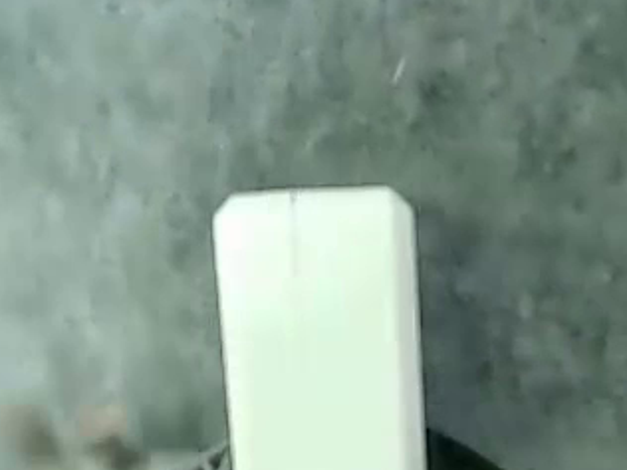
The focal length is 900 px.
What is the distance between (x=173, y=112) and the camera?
0.371 feet

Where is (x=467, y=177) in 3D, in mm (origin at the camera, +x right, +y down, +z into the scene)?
(19, -7, 112)

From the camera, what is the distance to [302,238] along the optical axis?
0.092 meters

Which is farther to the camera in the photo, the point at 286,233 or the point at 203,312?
the point at 203,312

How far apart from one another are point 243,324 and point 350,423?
0.016 meters

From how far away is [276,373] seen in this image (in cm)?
9.5

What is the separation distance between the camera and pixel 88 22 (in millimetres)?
112

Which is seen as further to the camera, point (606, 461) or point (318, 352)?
point (606, 461)

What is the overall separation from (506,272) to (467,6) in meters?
0.033

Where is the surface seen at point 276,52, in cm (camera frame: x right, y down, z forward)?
(-0.4, -2.2, 11.1)

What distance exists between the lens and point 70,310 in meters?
0.118

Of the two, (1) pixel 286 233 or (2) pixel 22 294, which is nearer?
(1) pixel 286 233

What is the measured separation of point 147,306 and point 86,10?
0.037m

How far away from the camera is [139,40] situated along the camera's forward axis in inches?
4.41

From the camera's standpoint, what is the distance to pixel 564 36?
108 mm

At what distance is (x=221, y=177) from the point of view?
0.114 metres

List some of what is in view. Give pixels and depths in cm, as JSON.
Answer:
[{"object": "white rectangular plastic block", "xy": [318, 332], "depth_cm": 9.4}]
